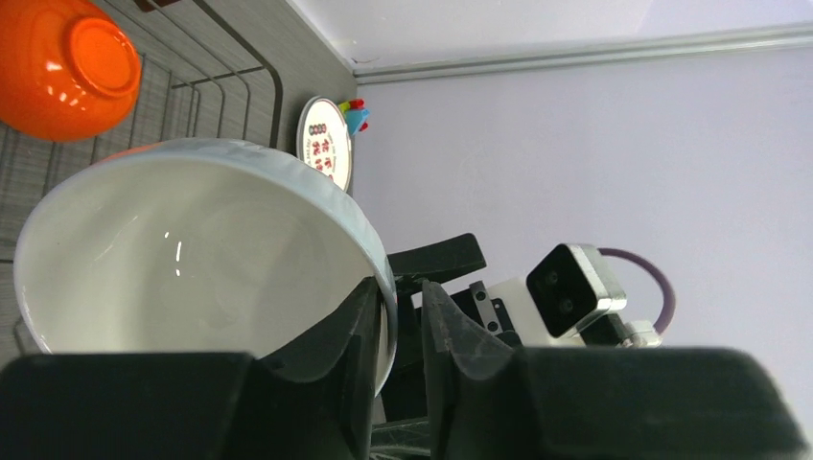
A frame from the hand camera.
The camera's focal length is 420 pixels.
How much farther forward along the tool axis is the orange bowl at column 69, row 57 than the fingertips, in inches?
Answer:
7.0 inches.
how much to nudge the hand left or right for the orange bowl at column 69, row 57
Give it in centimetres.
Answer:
It comes to 21.7 centimetres left.
